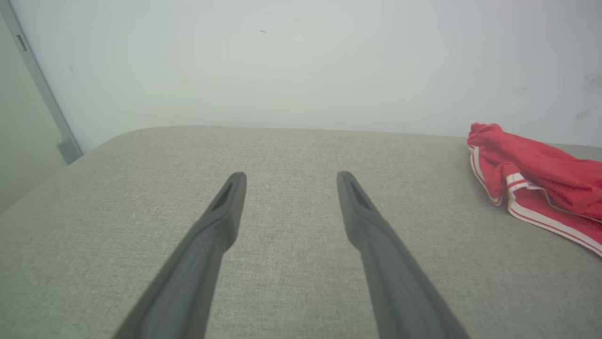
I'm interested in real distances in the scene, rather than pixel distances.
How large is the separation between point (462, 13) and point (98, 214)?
72.5 centimetres

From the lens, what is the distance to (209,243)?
0.068 m

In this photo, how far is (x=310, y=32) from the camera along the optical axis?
51.3cm

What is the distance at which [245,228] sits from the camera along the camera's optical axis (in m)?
0.233

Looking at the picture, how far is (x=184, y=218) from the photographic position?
0.799ft

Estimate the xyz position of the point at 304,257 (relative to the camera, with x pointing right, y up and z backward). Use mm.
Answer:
(5, -86, -209)

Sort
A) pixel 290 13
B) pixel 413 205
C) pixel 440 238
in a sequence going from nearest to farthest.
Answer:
pixel 440 238 → pixel 413 205 → pixel 290 13

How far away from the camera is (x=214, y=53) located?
1.795ft

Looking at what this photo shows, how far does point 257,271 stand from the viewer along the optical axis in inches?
7.77

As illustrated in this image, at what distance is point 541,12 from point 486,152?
477 millimetres

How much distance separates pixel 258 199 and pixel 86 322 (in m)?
0.173

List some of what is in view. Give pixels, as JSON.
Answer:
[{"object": "garment", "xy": [540, 179]}]

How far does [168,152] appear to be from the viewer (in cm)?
36.6

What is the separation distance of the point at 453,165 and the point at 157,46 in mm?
668

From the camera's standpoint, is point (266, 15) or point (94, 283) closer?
point (94, 283)

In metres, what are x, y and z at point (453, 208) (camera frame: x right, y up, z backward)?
(0.177, -0.052, -0.260)

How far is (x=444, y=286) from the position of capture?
0.188 metres

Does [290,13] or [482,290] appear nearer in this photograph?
[482,290]
